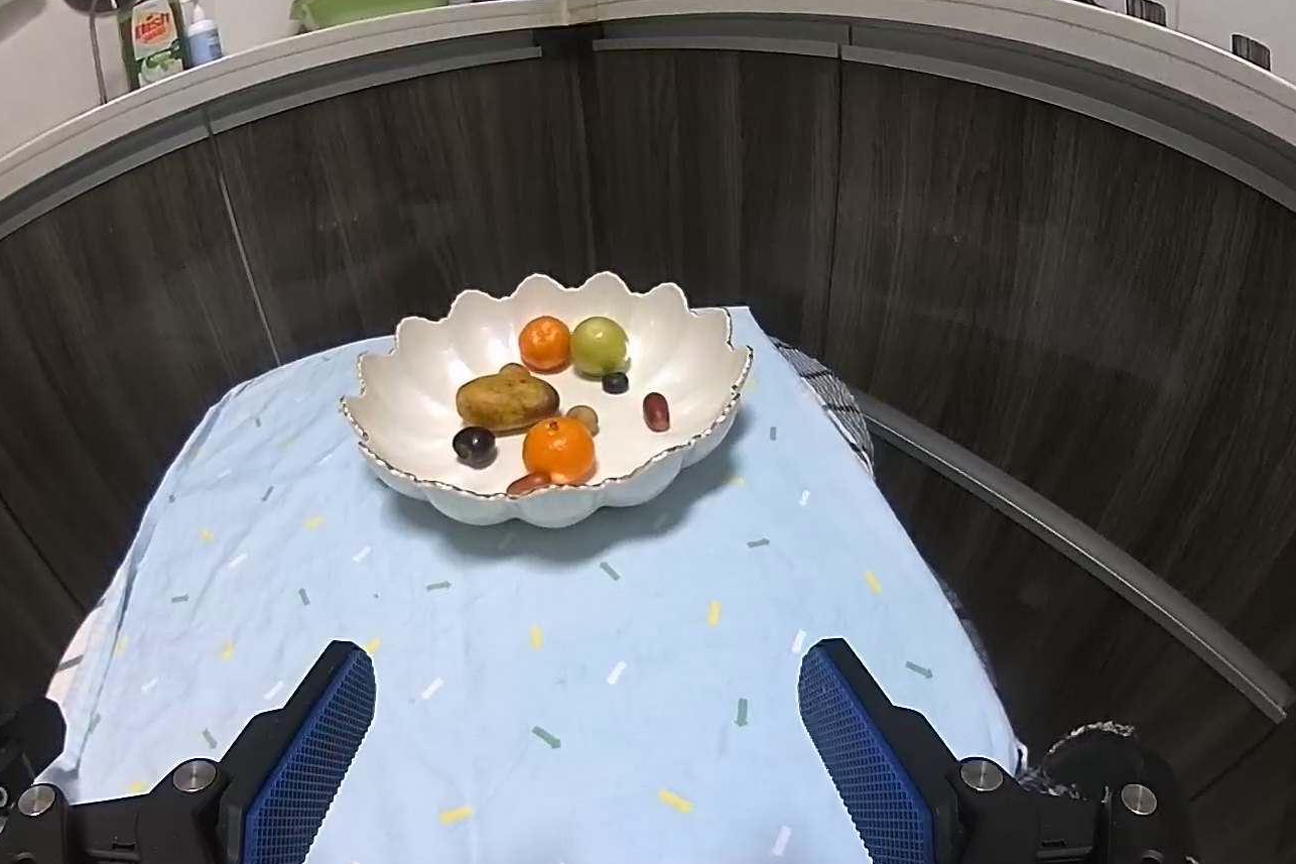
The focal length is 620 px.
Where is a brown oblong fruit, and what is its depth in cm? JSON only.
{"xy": [507, 399], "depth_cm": 44.5}
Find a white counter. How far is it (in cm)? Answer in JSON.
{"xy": [678, 19], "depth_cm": 50.4}
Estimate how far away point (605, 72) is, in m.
0.63
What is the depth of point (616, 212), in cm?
75.2
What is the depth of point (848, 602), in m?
0.32
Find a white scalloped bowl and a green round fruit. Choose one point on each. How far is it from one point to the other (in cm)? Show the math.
White scalloped bowl: pixel (678, 367), depth ≈ 48.6 cm
Green round fruit: pixel (600, 344), depth ≈ 48.7 cm
Difference across the image ≈ 6.5 cm
Depth difference = 48.7 − 48.6 = 0.1 cm
Distance = √(difference across the image² + depth difference²) = √(6.5² + 0.1²) = 6.5 cm
